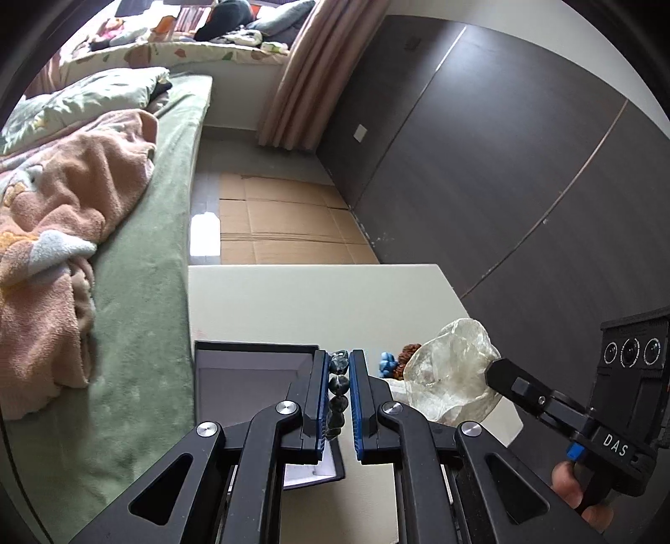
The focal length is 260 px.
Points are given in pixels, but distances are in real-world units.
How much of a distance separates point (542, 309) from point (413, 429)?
0.753m

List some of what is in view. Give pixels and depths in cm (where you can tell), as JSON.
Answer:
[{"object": "dark bead bracelet", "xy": [338, 385]}, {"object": "counter", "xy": [314, 301], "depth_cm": 32.3}]

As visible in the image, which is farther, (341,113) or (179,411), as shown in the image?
(341,113)

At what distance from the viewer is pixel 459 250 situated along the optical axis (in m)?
0.821

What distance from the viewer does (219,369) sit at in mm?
219

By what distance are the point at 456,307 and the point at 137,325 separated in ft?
1.582

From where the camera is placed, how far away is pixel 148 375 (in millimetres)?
185

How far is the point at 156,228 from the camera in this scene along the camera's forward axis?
0.283m

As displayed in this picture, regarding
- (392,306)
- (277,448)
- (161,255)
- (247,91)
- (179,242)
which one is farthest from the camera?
(247,91)

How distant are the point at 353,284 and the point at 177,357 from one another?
25.0 cm

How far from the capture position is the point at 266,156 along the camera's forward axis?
1.417 meters

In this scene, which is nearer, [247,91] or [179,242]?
[179,242]

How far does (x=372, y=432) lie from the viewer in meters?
0.074

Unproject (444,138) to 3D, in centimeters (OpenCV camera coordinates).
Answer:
(41.4, -58.6, 80.2)

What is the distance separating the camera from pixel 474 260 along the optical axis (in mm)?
771

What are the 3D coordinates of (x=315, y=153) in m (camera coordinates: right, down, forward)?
(-0.155, -1.003, 1.689)

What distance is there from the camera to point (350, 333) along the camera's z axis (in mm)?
317

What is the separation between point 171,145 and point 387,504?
0.707 metres
